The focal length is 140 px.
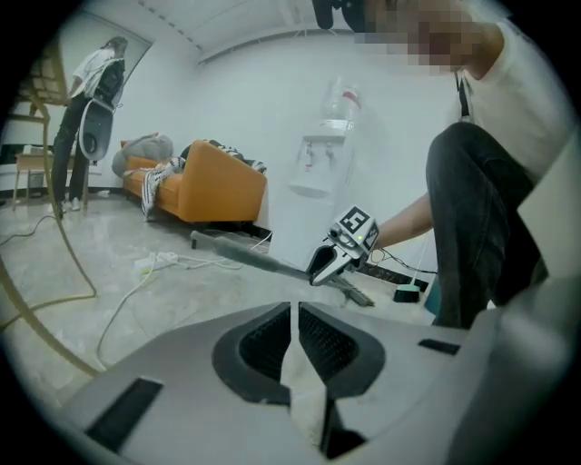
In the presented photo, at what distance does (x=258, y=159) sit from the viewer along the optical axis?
1140 mm

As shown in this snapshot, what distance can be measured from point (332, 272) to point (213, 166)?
2.379ft

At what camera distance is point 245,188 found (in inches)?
35.81

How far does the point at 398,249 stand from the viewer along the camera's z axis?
90.0 cm

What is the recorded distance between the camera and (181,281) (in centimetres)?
39.2

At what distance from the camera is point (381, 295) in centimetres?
70.6

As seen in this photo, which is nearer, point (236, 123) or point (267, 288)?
point (267, 288)

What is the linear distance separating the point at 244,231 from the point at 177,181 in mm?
754

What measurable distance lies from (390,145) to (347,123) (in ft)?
1.813

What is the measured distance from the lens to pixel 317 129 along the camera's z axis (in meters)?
0.636

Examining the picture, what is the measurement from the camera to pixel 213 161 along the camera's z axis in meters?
0.593

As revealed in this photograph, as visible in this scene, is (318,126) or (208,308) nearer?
(208,308)

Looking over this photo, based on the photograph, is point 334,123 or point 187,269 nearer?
point 187,269

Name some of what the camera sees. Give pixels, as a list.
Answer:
- handle [245, 255]

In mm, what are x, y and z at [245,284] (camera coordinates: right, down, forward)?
(-188, 204, 515)

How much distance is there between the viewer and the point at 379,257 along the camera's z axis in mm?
950

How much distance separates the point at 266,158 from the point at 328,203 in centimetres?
82.3

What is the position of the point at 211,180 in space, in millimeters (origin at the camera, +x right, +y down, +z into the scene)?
(-420, -279, 630)
